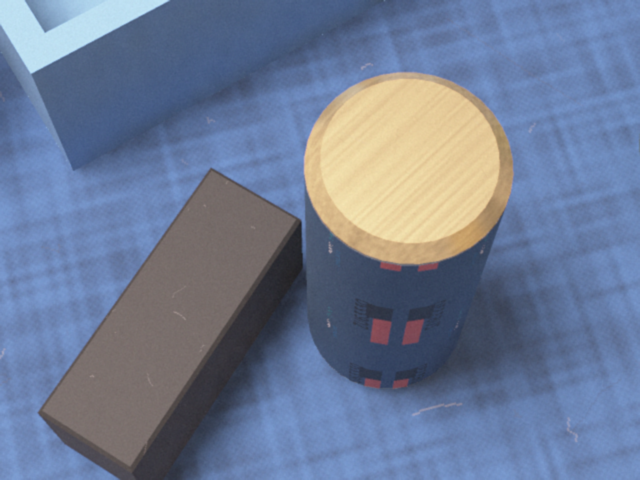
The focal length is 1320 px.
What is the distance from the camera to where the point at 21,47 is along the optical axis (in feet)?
1.336

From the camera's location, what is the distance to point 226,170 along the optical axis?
0.474 metres

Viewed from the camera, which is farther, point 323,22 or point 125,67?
point 323,22

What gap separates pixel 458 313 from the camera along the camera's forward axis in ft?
1.267

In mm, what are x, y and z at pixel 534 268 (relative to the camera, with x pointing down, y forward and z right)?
(10, 461, 75)

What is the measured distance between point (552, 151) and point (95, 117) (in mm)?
164

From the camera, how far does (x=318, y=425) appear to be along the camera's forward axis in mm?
442

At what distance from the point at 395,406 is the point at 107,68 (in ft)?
0.484

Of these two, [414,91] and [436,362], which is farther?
[436,362]

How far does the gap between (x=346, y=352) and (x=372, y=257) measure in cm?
9.4

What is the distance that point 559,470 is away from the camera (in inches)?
17.19

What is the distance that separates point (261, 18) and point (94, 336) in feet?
0.423

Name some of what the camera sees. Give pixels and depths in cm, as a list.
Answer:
- block [177, 331]: 40.3 cm

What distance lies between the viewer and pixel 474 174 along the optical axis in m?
0.328

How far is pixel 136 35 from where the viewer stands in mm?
420

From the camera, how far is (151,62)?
0.440 metres

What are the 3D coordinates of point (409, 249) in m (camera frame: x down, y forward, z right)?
(0.002, 0.322, 0.022)

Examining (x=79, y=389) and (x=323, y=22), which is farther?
(x=323, y=22)
